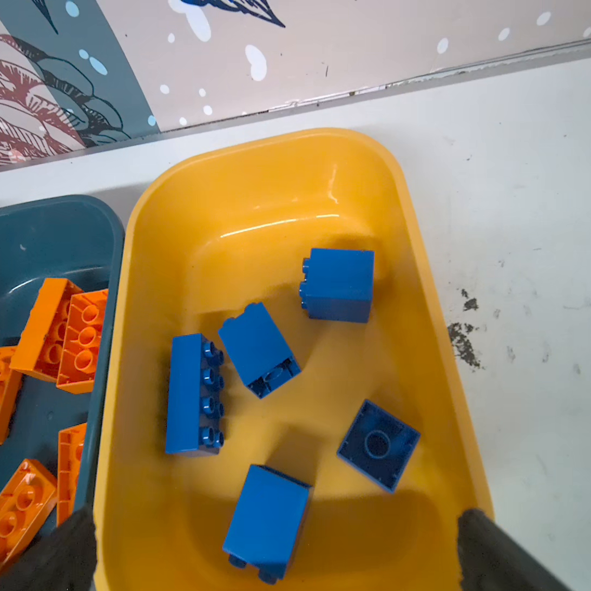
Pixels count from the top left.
Prompt: Would you need to subtract from the orange brick at pixel column 2, row 535's x-coordinate to reach the centre's x?
Response: no

Prompt: Suppose the blue lego at pixel column 273, row 499 gets carried past the orange brick at pixel column 2, row 535 to its far side. Would it go left or right across the image?
Response: left

Prompt: Drawing a vertical divider line midway between the blue lego at pixel column 273, row 499 and the blue brick at pixel column 378, row 447, which side of it is the blue brick at pixel column 378, row 447 on, left or right?
Response: right

